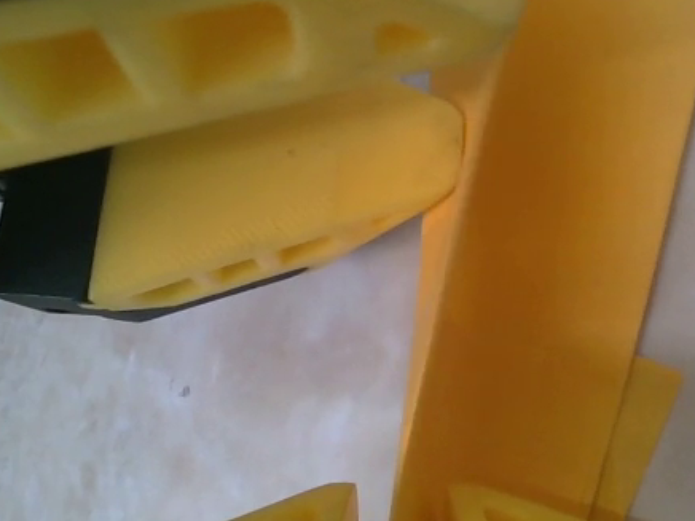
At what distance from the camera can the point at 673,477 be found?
8.1 centimetres

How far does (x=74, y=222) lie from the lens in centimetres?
9.8

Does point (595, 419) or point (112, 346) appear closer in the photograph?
point (595, 419)

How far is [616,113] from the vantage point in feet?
0.320

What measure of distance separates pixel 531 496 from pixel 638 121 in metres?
0.060

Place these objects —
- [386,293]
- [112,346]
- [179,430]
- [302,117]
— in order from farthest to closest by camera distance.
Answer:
[112,346], [179,430], [386,293], [302,117]

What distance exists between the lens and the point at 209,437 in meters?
0.171

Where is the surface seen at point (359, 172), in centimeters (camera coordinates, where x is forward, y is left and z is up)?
(9.5, -0.2, 1.3)

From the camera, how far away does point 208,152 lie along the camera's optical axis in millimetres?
99

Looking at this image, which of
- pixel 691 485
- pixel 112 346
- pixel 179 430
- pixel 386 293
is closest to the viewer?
pixel 691 485

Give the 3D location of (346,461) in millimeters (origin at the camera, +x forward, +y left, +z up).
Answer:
(130, 0, -42)

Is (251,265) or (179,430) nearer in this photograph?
(251,265)

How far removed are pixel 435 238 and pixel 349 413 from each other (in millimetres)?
53

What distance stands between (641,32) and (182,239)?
7.9 centimetres

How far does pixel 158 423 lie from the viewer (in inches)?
7.64

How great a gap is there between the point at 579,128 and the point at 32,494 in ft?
0.823

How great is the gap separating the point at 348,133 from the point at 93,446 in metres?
0.176

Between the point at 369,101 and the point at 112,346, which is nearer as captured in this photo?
the point at 369,101

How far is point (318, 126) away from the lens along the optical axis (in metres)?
0.099

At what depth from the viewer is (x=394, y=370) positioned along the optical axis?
4.99 inches

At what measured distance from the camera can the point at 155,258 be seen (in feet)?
0.304

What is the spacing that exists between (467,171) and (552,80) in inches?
0.87

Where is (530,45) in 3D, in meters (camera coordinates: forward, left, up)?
(0.102, -0.030, 0.036)
